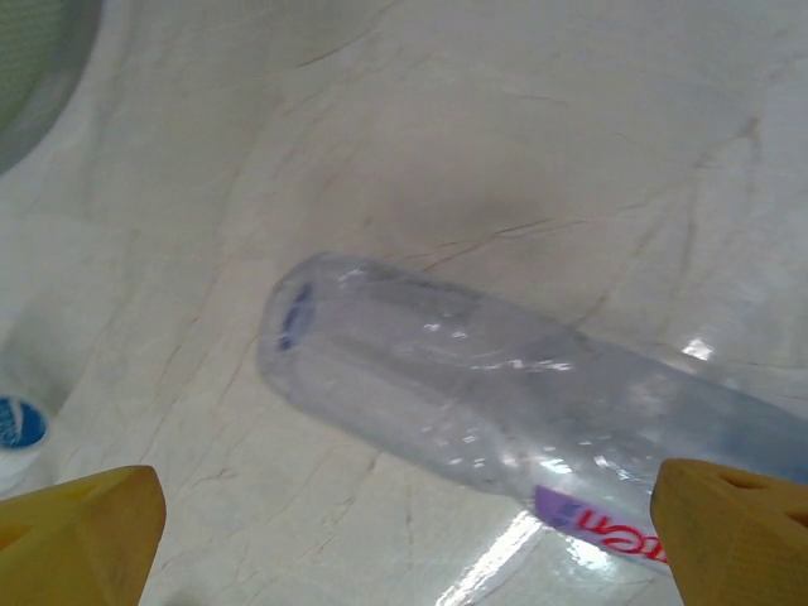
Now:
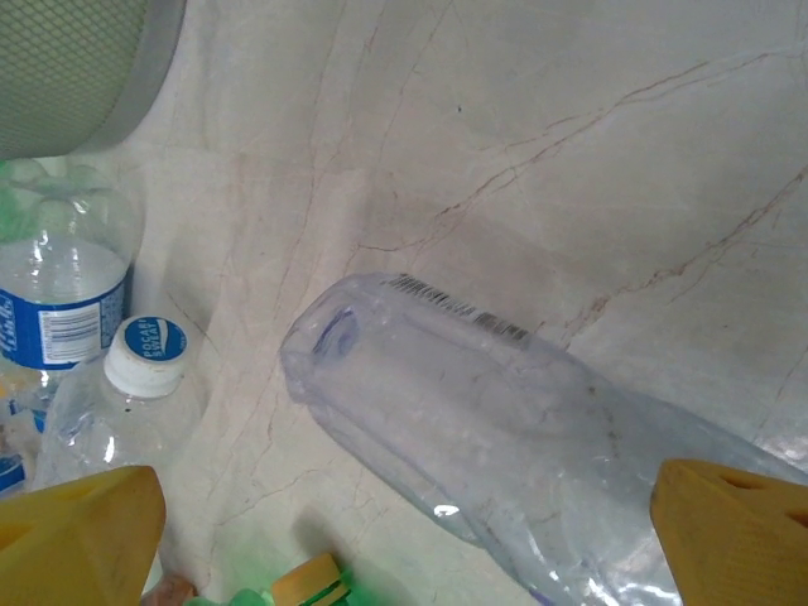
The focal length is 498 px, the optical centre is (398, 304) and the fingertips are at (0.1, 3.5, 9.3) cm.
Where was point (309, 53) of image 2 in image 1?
[225, 152]
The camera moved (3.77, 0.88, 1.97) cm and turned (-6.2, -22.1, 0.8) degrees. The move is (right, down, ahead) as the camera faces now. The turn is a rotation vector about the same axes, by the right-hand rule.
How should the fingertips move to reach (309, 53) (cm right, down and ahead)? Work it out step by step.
Match in image 1: (225, 152)
Lens distortion: small
Corrected for the turn = (225, 152) rotated by (6.2, 22.1, -0.8) degrees = (419, 102)
Parallax in x = 419 − 309 = 110 px
Pixels from centre = 419 − 398 = 21 px
Depth = (focal length × move right − pixels from centre × move ahead) ÷ parallax = (498 × 3.77 − 21 × 1.97) ÷ 110 = (1877.46 − 41.37) ÷ 110 = 1836.09 ÷ 110 = 16.7 cm
Right of the camera = (x − centre x) × depth ÷ focal length = (309 − 398) × 16.7 ÷ 498 = -3.0 cm
Down from the camera = (y − centre y) × depth ÷ focal length = (53 − 304) × 16.7 ÷ 498 = -8.4 cm
From the fingertips = (right, down, depth) − fingertips = (-3.0, -8.4, 16.7) − (0.1, 3.5, 9.3) = (-3.1, -11.9, 7.4) cm
Is that point where the fingertips would close? no
